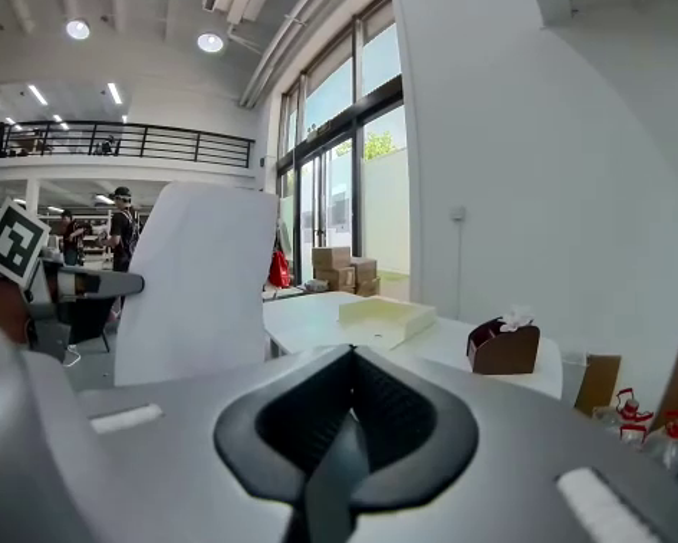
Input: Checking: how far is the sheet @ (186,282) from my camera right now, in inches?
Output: 10.4 in
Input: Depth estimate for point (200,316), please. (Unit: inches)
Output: 10.9 in
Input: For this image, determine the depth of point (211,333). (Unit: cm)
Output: 28.5 cm
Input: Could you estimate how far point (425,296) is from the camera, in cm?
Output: 148.0 cm
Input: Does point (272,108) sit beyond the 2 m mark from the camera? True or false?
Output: True
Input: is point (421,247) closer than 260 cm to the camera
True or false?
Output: True
